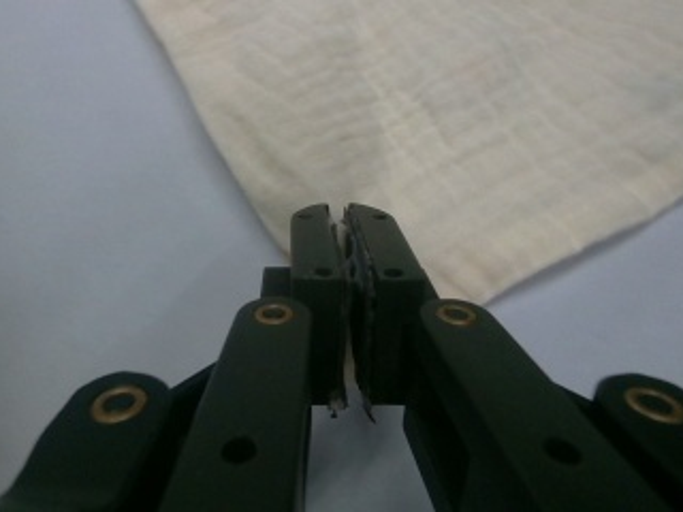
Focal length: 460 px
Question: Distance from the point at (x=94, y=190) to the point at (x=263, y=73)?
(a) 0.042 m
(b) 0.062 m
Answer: b

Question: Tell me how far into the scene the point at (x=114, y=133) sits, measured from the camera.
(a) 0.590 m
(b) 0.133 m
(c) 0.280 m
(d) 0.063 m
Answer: b

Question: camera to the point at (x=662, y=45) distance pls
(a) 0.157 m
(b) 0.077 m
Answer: a

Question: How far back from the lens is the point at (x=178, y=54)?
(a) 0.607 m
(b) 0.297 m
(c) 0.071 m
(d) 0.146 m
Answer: d

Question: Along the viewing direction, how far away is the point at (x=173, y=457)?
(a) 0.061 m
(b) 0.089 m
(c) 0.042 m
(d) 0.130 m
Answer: a

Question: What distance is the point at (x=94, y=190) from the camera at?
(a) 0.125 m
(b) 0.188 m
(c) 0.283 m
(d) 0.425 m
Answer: a

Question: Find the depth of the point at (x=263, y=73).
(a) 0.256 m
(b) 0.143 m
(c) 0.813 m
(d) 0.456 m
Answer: b

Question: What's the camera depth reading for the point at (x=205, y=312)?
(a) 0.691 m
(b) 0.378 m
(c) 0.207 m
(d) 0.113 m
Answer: d

